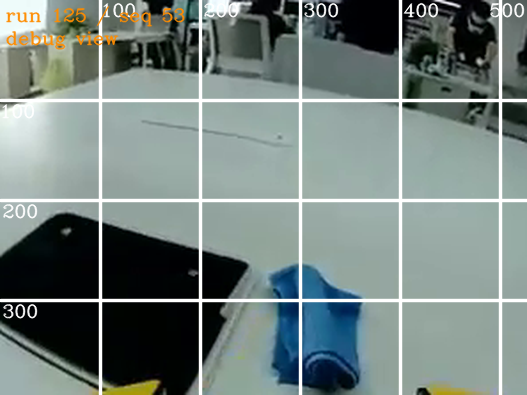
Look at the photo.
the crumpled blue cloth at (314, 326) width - 58 mm
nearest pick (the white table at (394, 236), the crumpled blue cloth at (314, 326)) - The crumpled blue cloth
